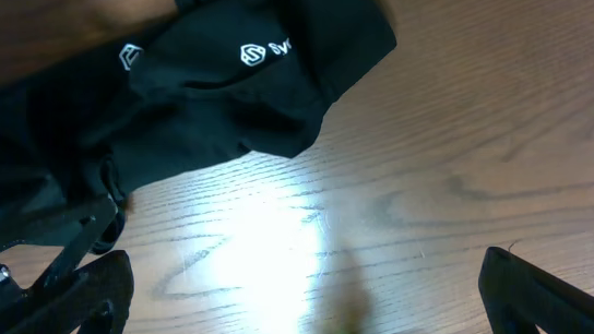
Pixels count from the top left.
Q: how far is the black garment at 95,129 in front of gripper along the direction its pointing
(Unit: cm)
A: 18.8
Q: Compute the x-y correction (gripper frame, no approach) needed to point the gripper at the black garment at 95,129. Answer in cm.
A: left by 16.6 / down by 3.2
